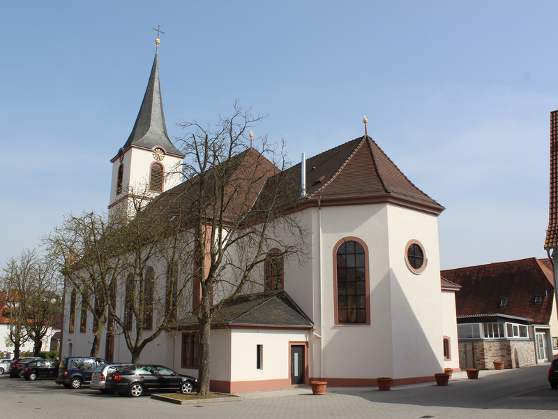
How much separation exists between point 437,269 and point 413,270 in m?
1.76

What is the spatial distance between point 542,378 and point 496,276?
19733 mm

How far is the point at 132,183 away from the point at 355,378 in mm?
25332

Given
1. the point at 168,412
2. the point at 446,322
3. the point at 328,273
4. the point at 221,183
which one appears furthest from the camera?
the point at 446,322

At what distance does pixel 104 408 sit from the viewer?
14391 millimetres

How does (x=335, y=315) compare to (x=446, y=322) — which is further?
(x=446, y=322)

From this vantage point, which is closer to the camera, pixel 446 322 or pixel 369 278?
pixel 369 278

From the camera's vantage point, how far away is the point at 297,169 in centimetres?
2755

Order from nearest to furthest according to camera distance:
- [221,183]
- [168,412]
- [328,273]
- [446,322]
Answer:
1. [168,412]
2. [221,183]
3. [328,273]
4. [446,322]

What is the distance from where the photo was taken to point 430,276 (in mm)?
21766

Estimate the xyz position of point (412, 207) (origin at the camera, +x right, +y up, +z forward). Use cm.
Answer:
(595, 8, 2173)

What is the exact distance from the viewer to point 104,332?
3338cm

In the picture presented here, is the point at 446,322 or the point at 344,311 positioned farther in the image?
the point at 446,322

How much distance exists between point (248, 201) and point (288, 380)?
8356 millimetres

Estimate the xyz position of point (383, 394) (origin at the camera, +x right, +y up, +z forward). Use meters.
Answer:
(3.62, -6.44, 16.95)

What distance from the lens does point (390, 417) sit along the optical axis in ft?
38.8

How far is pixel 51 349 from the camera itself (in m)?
71.2

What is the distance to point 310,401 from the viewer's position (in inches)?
624

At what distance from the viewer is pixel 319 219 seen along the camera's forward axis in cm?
2139

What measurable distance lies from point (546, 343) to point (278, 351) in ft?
91.2

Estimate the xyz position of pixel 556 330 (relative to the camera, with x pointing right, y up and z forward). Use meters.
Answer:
(21.56, -9.39, 37.84)

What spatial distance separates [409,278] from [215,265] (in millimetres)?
8665

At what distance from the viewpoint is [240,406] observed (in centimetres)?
1480
